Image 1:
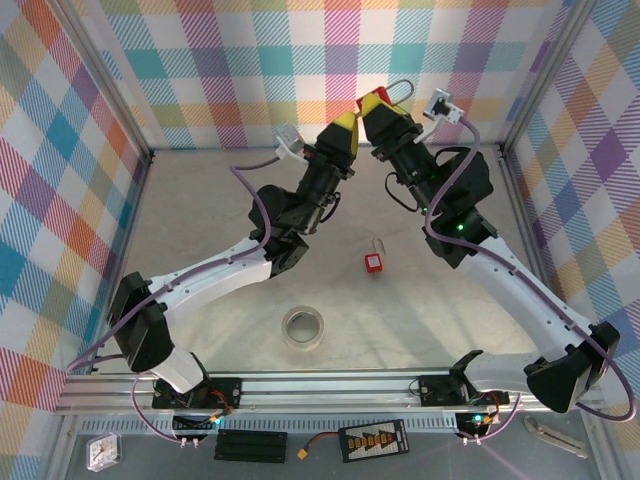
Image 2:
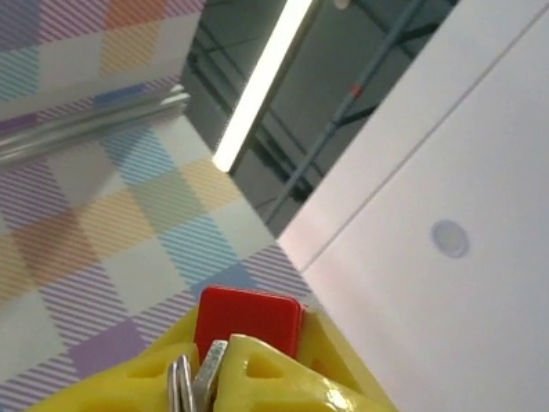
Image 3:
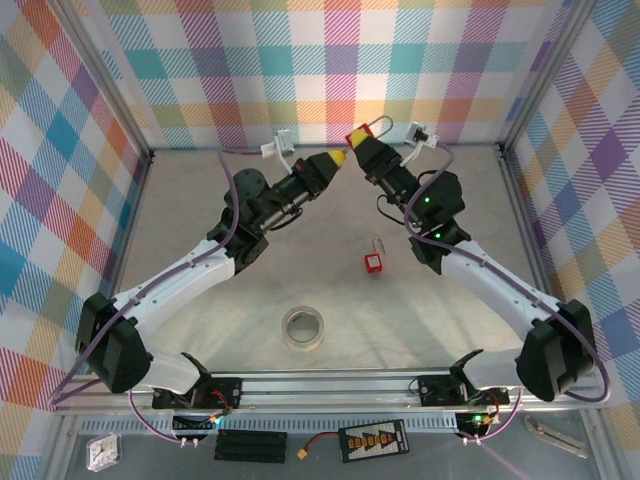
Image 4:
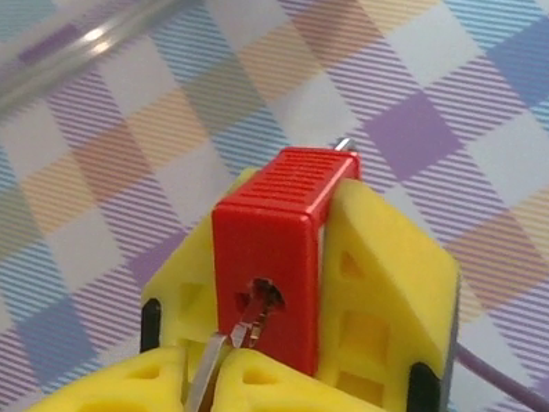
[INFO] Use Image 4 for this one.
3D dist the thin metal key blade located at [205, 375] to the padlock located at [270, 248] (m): 0.04
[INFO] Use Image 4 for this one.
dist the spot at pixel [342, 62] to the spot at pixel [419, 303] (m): 0.64
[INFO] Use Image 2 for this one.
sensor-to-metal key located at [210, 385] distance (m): 0.08
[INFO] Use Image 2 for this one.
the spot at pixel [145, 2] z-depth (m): 0.65
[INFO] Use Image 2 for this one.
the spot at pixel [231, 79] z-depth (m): 3.39
